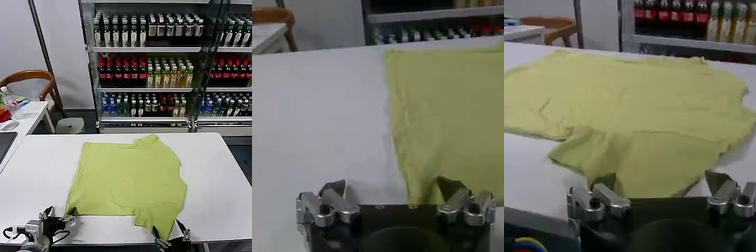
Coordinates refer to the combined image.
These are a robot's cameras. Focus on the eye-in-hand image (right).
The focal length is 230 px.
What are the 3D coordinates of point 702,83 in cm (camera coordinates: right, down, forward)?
(15.8, -9.2, 47.6)

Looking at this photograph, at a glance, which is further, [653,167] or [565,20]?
[565,20]

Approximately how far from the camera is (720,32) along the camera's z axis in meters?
1.238

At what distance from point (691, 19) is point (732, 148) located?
1182mm

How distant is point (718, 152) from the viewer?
0.262 meters

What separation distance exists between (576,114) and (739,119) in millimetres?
252

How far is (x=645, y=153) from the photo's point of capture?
262 millimetres

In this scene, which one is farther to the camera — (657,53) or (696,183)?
(657,53)

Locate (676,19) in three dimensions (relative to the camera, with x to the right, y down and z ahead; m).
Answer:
(0.269, -0.607, 1.278)

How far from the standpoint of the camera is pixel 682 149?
10.51 inches

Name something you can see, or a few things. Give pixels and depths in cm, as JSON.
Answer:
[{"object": "shirt", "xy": [619, 102], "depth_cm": 39.8}]

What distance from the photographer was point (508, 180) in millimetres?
242

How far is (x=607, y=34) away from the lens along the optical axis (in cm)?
203.7

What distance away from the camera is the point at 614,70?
0.563 m

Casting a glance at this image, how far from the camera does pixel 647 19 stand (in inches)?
52.54

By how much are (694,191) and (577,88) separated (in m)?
0.326

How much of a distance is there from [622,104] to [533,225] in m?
0.232

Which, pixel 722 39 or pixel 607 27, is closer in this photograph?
pixel 722 39
